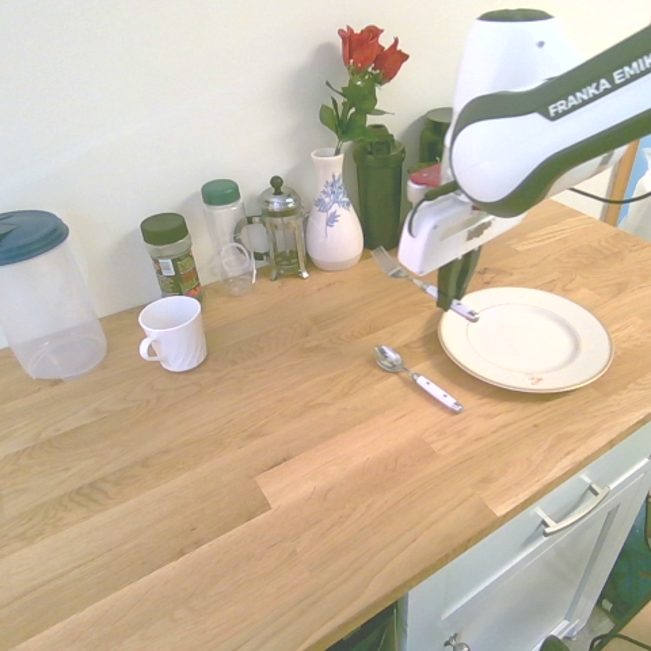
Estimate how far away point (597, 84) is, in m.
0.348
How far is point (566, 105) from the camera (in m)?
0.365
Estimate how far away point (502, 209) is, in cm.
43.6
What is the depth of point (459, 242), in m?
0.607
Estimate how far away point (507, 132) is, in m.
0.398
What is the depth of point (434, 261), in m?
0.594
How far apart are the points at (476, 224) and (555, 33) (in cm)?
20.7
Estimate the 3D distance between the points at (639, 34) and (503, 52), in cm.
16.3
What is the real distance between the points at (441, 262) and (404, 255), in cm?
4.7
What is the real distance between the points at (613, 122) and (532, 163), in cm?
6.2
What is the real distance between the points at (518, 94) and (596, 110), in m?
0.062
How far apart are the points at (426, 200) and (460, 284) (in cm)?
17.5
